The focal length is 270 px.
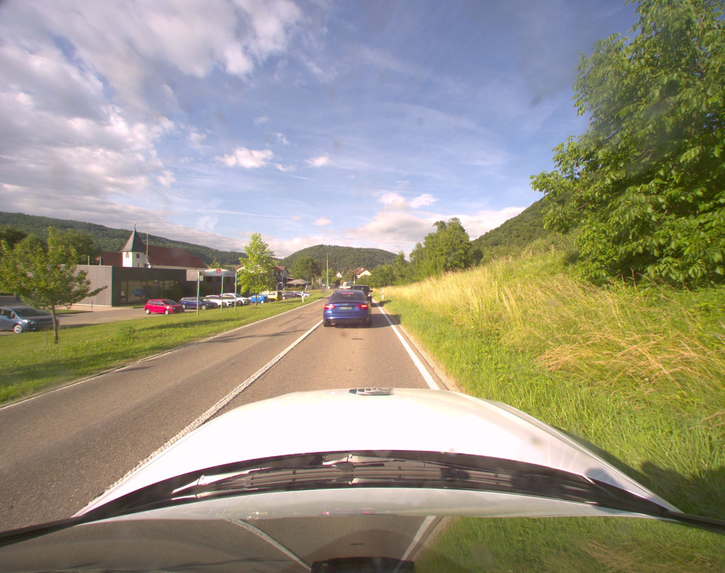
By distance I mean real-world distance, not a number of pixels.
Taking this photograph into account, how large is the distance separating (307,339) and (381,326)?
3.35 m

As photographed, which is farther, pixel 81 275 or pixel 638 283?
pixel 81 275

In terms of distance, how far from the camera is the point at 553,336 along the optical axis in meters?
5.25

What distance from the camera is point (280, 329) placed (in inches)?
378

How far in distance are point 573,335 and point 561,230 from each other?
233 inches

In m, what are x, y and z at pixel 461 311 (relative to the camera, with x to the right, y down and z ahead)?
(3.43, 0.95, 9.90)

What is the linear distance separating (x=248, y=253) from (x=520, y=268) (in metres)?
25.8

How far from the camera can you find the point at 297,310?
17404mm

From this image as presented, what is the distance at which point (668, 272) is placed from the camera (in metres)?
5.38

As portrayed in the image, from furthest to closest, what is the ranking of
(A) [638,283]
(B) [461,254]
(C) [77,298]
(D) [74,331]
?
(B) [461,254]
(D) [74,331]
(C) [77,298]
(A) [638,283]

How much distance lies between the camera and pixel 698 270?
220 inches

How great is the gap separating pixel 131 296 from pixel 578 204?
155ft

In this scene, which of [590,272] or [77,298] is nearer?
[590,272]

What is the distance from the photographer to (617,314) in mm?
4921

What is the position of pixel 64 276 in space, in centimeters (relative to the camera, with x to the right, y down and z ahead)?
(-1201, -31, 1074)

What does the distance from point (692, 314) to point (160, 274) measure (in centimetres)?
5017

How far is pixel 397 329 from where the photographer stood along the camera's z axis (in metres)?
9.51

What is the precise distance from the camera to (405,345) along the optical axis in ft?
22.5

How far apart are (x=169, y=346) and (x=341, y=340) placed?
4.60 meters

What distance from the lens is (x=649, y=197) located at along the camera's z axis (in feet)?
17.0

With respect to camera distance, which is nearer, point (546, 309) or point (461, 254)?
point (546, 309)

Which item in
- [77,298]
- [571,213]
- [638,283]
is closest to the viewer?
[638,283]

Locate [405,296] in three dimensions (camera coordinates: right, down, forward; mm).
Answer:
(3103, 905, 21894)
